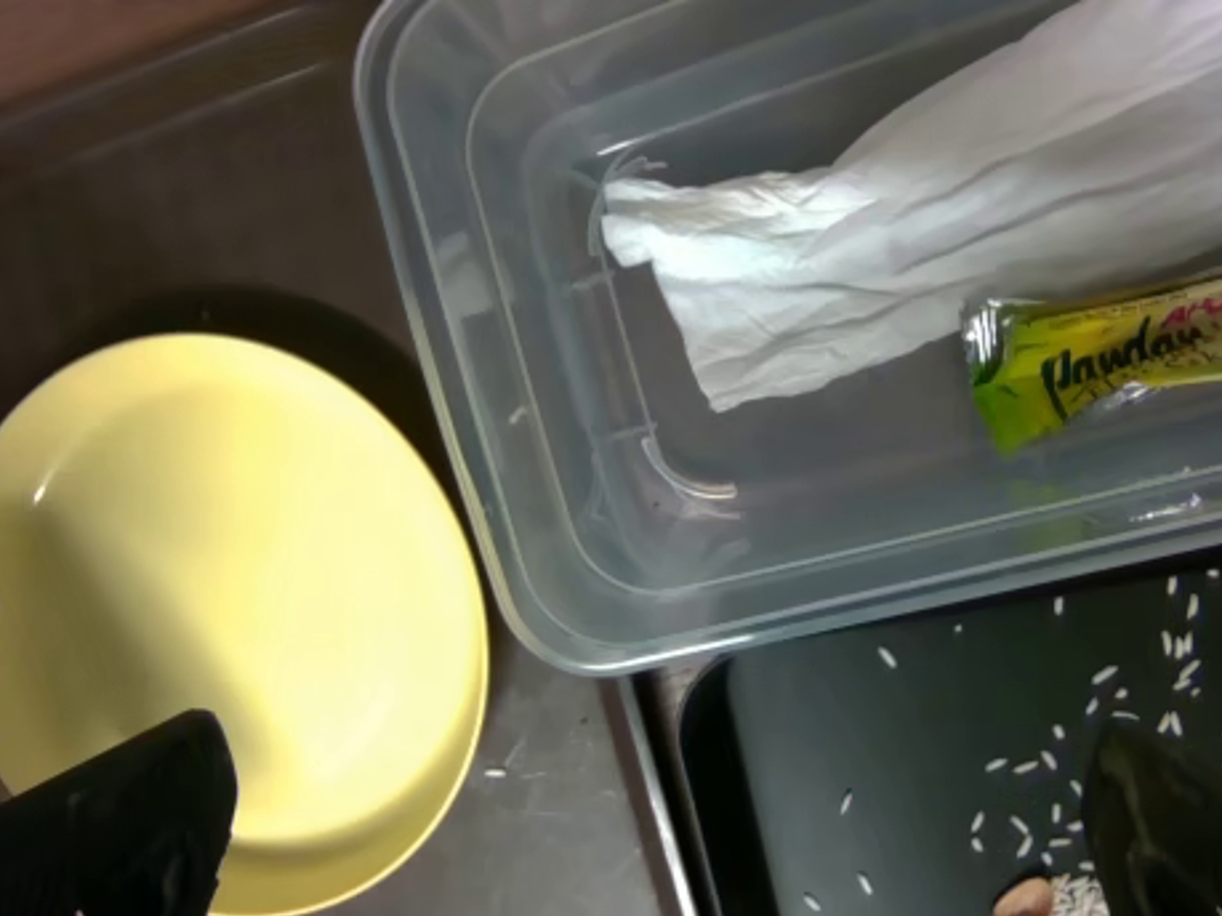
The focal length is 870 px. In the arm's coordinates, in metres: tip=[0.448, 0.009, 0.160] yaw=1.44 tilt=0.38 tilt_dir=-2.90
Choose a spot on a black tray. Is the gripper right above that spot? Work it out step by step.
Black tray: pixel (810, 722)
Where the gripper would land: (700, 640)
Offset right in the picture: about 0.024 m
Offset up in the picture: about -0.052 m
Picture right, in the arm's axes = (cos(yaw), sin(yaw)) = (cos(1.44), sin(1.44)) = (0.130, 0.991)
Picture up, in the arm's axes = (-sin(yaw), cos(yaw)) = (-0.991, 0.130)
Move = offset right * picture right + offset up * picture up = 0.024 * (0.130, 0.991) + (-0.052) * (-0.991, 0.130) = (0.055, 0.017) m
New position = tip + move = (0.448, 0.009) + (0.055, 0.017) = (0.503, 0.026) m
Length of the move = sqrt(0.055^2 + 0.017^2) = 0.058 m
Lined up (within 0.02 m)? 0.058 >= 0.02, so no
